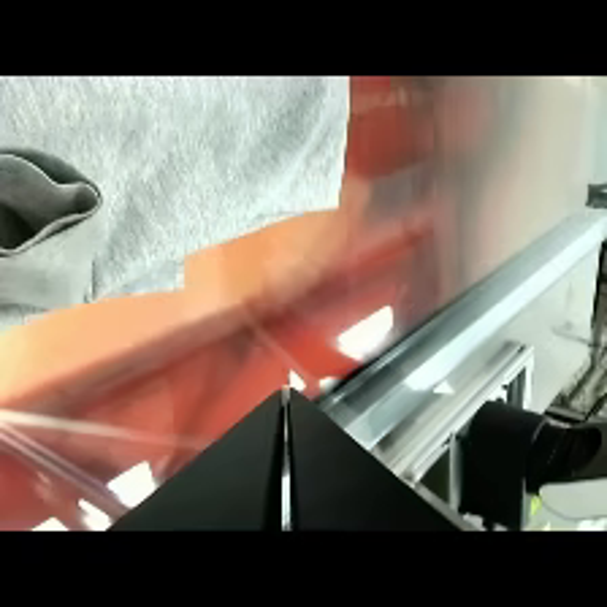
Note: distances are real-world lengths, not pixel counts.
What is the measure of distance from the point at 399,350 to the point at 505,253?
25.4cm

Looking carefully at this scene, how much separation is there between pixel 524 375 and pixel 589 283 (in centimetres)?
32.1

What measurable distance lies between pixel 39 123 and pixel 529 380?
2.531ft

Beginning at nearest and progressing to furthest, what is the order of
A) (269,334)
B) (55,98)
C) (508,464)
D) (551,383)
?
(55,98)
(269,334)
(508,464)
(551,383)

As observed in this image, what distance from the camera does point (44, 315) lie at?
318 mm

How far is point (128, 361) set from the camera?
374 mm

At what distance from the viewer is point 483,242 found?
0.747 m

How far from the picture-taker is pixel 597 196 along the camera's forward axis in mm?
1034

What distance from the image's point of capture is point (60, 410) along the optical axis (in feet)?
1.129

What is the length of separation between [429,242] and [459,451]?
0.806ft

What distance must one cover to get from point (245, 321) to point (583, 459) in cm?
42.5

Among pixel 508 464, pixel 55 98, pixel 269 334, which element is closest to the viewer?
pixel 55 98

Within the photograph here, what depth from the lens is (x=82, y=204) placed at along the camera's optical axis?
30.4 centimetres

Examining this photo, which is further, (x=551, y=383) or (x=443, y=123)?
(x=551, y=383)

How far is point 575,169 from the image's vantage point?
3.063 ft

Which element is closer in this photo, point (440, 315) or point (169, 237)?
point (169, 237)

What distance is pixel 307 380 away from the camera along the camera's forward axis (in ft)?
1.739

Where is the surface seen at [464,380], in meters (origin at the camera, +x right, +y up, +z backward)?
(0.216, -0.079, -0.773)

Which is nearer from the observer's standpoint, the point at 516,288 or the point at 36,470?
the point at 36,470

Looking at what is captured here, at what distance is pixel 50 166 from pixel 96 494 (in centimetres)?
19.0

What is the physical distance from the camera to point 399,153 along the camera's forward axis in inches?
21.87

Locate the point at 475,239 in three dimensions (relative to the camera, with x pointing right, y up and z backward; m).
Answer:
(0.215, 0.083, -0.728)

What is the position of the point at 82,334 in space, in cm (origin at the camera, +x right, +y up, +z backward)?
(-10.4, -1.1, -33.8)
